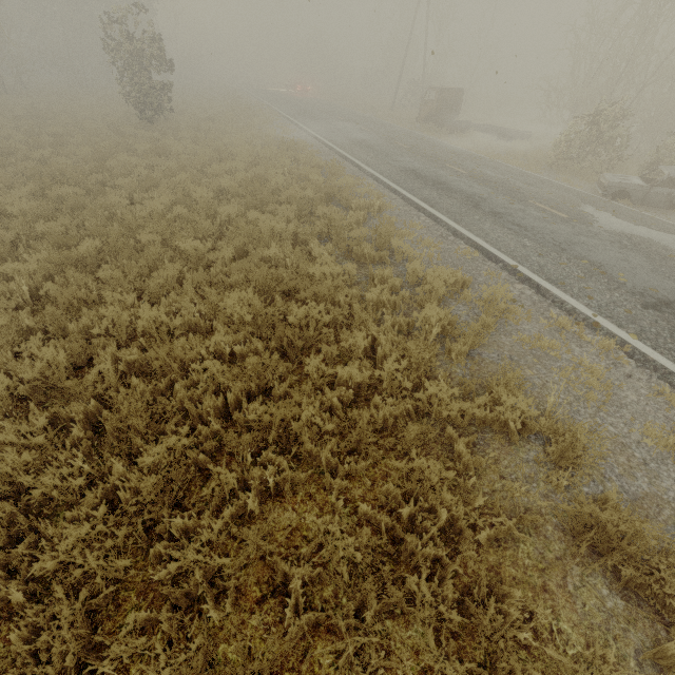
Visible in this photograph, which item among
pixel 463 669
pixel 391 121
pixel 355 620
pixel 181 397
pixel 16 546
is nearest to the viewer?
pixel 463 669

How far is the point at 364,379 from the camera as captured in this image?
452cm

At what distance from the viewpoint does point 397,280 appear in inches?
261

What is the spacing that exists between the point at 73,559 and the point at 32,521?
3.43 feet

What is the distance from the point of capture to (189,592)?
2793 mm

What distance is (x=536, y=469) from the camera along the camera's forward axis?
385 cm

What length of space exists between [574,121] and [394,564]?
1978 centimetres

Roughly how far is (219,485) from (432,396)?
2686mm

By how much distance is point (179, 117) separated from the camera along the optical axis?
20.8 meters

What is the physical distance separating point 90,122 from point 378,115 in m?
21.6

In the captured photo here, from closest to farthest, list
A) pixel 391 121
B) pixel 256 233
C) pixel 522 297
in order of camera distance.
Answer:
pixel 522 297 < pixel 256 233 < pixel 391 121

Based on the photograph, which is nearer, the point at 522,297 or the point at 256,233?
the point at 522,297

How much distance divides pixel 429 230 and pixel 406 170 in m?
5.74

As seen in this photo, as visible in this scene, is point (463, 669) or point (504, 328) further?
point (504, 328)

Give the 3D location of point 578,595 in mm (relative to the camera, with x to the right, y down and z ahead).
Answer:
(2137, 2286, 2992)

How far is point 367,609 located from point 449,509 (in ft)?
3.85

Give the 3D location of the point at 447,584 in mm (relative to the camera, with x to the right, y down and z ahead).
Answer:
(924, 2072, 2828)

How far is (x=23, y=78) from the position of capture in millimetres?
33125

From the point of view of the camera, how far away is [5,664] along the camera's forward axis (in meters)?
2.54

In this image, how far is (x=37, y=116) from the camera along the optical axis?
18000 mm

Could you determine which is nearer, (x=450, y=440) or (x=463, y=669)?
(x=463, y=669)

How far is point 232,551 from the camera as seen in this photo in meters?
3.21
